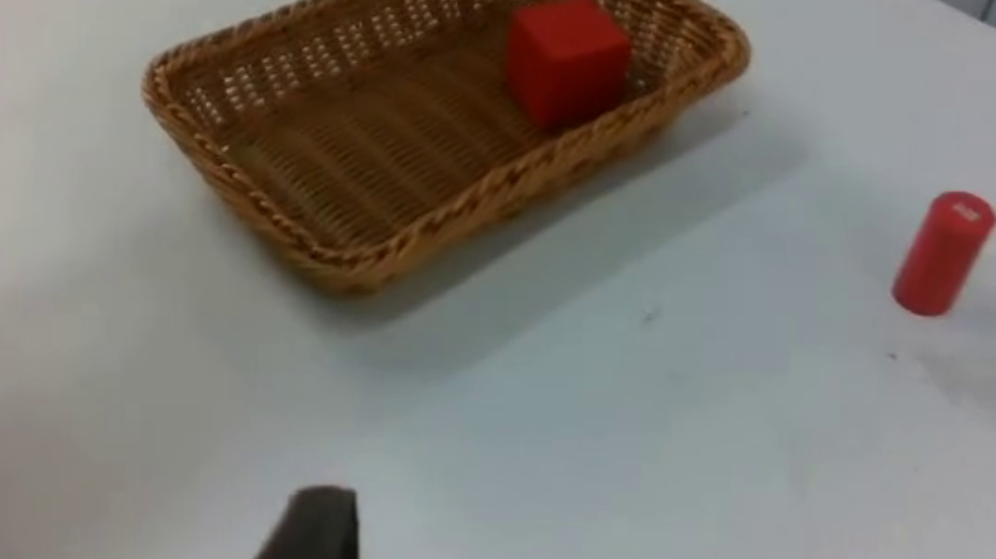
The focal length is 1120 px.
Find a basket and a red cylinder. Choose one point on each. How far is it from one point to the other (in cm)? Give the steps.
Basket: pixel (353, 255), depth ≈ 51.0 cm
Red cylinder: pixel (941, 255), depth ≈ 53.4 cm
Difference in the image plane ≈ 27.6 cm
Depth difference = 53.4 - 51.0 = 2.4 cm
Total distance = √(difference in the image plane² + depth difference²) = √(27.6² + 2.4²) = 27.7 cm
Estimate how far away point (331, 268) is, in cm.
50.7
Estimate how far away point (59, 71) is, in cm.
69.7
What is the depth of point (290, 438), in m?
0.509
